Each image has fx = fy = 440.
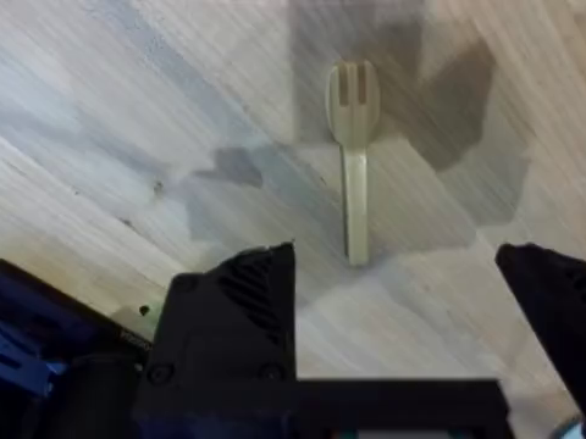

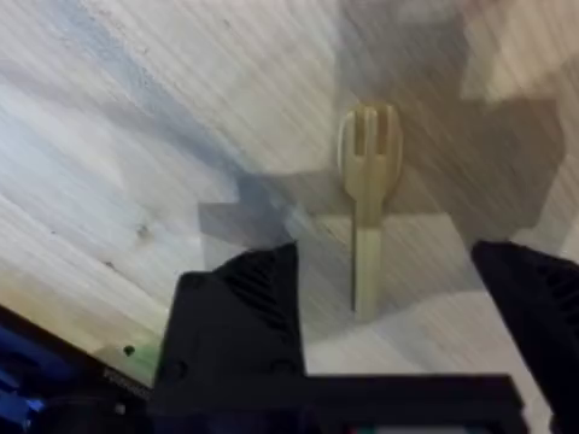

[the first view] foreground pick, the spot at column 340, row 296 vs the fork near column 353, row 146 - The fork near column 353, row 146.
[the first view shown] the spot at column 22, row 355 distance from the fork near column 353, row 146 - 0.221 metres.
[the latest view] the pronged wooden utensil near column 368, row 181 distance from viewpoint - 0.184 metres.
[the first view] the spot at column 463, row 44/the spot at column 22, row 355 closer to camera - The spot at column 463, row 44.
